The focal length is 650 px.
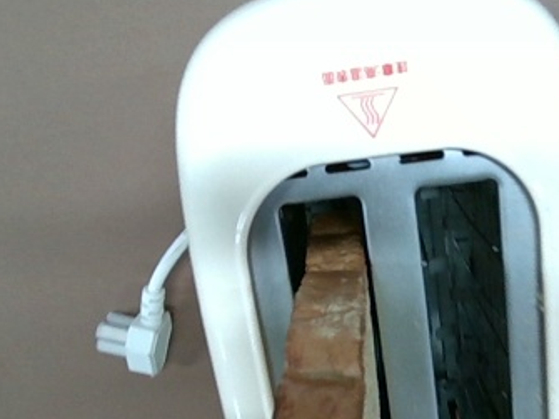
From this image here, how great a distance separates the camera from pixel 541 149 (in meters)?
0.181

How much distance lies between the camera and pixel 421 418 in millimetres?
208

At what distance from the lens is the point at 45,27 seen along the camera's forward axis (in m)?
0.356

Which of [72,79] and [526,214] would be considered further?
[72,79]

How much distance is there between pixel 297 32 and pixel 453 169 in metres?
0.058

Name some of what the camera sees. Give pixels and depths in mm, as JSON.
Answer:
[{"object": "white plug", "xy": [135, 339], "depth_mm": 356}]

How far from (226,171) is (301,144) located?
0.023 m

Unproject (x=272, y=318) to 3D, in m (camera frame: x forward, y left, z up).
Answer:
(0.202, 0.002, -0.034)

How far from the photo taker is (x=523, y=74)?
0.585ft

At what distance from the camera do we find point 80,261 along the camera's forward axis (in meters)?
0.378

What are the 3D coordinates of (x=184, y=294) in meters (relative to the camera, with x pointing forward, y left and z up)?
(0.374, 0.053, -0.049)

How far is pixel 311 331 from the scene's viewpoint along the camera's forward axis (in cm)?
15.4

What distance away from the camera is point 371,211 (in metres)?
0.195

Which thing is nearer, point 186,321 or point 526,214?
point 526,214

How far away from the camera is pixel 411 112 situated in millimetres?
183

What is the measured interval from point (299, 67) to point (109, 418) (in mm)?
290

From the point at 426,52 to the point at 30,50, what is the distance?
0.246 m

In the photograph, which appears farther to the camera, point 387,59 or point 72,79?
point 72,79
